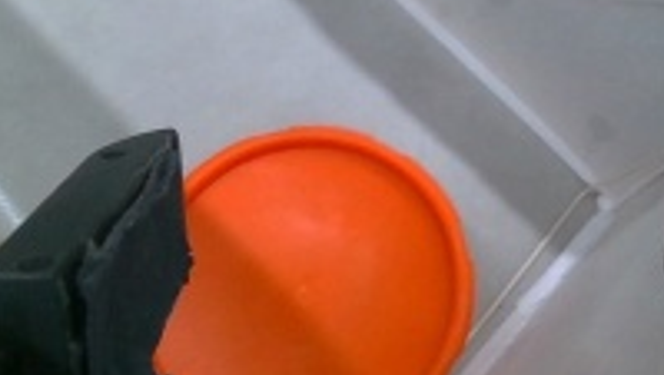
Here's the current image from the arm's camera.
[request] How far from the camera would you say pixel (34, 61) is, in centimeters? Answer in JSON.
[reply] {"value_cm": 36.2}
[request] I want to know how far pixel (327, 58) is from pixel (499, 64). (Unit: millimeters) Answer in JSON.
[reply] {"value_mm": 99}
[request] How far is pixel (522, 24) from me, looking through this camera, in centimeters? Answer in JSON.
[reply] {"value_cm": 37.5}
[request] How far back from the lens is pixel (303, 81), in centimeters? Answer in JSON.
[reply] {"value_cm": 38.8}
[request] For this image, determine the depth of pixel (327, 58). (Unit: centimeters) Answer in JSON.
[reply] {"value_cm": 39.7}
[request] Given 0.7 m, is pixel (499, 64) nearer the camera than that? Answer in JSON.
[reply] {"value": true}
